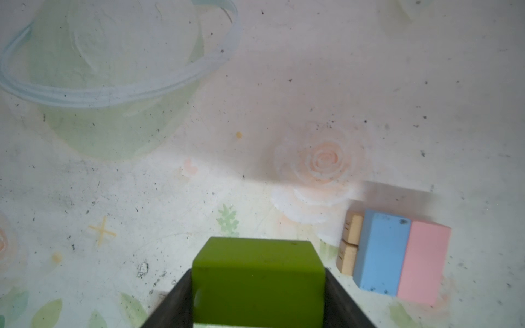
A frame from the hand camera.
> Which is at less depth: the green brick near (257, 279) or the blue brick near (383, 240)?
the green brick
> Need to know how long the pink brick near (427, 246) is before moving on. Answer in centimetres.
6 cm
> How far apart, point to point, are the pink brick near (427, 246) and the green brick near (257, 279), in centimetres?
15 cm
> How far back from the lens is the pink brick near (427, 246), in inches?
6 in
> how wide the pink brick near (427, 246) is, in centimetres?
3 cm
